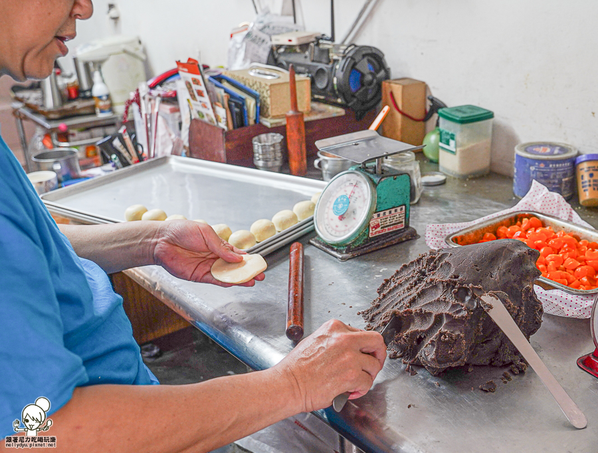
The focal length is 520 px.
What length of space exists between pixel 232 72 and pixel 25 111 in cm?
254

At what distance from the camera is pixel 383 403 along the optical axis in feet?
3.02

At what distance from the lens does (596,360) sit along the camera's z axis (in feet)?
3.16

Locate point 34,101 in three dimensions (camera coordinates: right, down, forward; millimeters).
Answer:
(-2166, -1025, 4281)

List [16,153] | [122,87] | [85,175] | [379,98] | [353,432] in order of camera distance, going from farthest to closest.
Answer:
[16,153]
[122,87]
[85,175]
[379,98]
[353,432]

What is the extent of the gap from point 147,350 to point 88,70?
2942 millimetres

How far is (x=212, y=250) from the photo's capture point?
1296 millimetres

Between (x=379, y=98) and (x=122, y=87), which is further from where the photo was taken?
(x=122, y=87)

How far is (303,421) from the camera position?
1266mm

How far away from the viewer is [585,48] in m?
1.67

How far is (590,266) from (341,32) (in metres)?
1.85

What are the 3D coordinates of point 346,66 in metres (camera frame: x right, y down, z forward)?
(0.21, -0.69, 2.26)

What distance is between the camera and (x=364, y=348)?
927 mm

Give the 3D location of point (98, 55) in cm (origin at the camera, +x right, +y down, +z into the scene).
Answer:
(-159, -136, 416)

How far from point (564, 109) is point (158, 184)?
1.57m

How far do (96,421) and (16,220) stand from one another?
0.28m

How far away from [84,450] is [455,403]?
0.59m

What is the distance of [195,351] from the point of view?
231 cm

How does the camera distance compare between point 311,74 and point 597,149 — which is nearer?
point 597,149

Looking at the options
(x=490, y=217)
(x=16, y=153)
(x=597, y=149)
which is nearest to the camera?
(x=490, y=217)

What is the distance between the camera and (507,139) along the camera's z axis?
80.5 inches

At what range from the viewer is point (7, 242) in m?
0.63

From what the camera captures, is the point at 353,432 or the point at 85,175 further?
the point at 85,175
